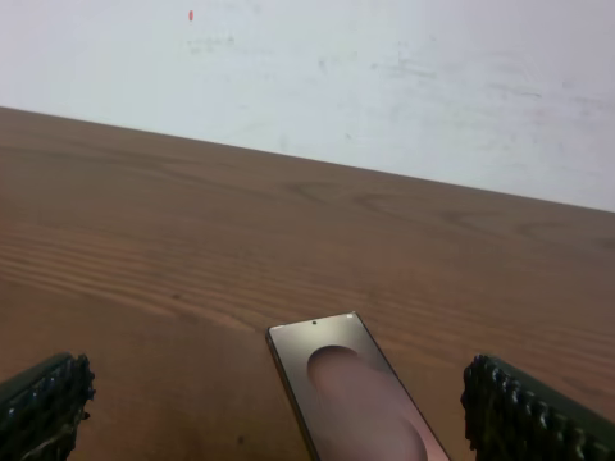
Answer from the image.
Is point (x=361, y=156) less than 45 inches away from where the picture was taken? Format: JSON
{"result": true}
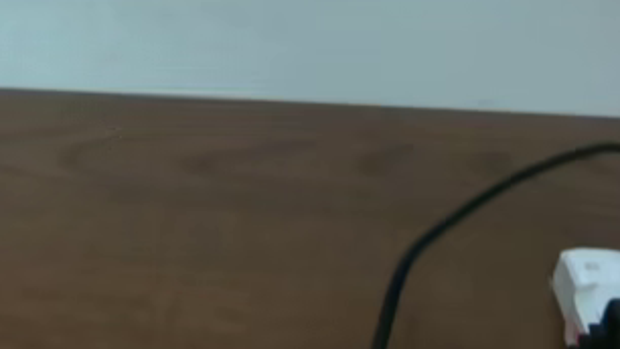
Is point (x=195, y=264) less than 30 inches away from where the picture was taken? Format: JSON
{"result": true}
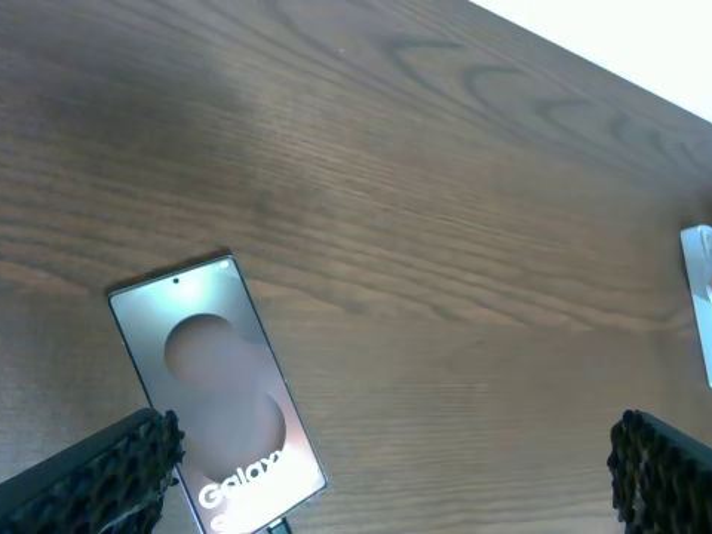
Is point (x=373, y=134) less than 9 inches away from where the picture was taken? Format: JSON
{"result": false}
